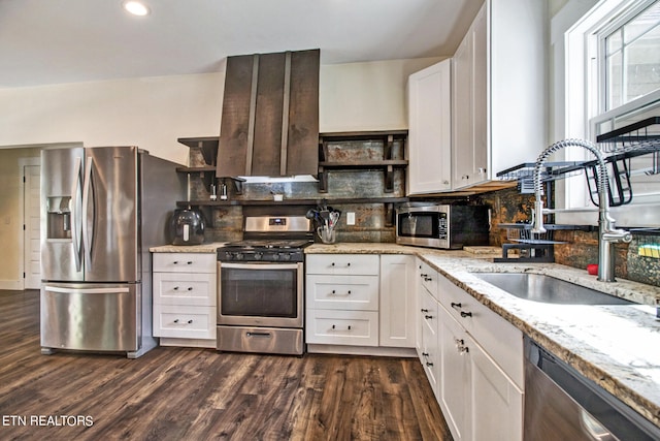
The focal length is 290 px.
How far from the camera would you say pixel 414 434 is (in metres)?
1.54

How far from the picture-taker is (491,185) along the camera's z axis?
1.98 m

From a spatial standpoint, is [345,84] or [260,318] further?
[345,84]

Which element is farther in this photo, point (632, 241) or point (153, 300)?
point (153, 300)

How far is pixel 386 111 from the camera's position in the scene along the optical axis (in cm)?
292

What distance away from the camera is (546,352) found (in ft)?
2.33

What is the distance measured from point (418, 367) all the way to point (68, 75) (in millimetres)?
4486

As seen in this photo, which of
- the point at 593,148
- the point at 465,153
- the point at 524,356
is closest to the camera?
the point at 524,356

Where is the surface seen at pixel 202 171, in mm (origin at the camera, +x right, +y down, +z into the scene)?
(-1296, -493, 2994)

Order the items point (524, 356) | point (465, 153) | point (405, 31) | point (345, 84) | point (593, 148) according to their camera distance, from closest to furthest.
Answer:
point (524, 356) < point (593, 148) < point (465, 153) < point (405, 31) < point (345, 84)

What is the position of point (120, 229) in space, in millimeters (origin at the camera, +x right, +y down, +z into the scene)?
(-1730, 77, 2426)

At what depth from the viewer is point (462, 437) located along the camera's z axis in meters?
1.25

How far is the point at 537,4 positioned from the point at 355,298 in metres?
2.24

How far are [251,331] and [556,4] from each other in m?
2.97

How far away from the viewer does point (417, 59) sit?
2867 millimetres

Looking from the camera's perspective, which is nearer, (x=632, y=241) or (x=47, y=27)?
(x=632, y=241)

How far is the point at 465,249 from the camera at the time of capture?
7.11 feet

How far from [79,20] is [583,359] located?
11.4ft

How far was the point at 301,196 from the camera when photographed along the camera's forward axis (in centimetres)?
303

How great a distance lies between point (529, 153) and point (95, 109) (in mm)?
4198

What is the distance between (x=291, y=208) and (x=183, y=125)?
4.96 feet

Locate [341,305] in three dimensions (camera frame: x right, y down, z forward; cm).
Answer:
(10, 69, 238)

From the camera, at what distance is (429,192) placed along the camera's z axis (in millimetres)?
2484
